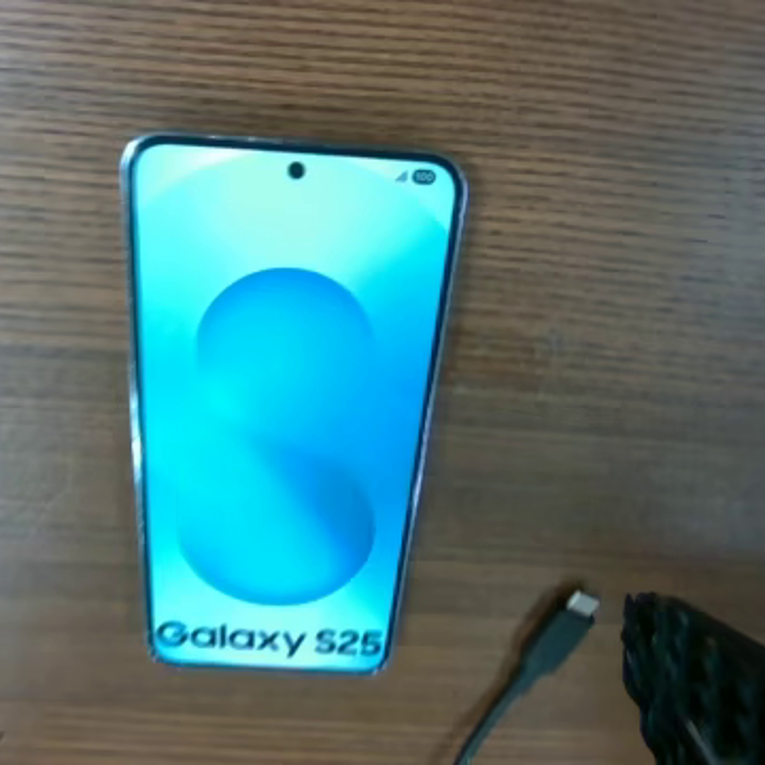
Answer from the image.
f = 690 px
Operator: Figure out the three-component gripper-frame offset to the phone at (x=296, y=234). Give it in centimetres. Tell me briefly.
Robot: It's 0.4cm left, 3.7cm up and 7.4cm forward.
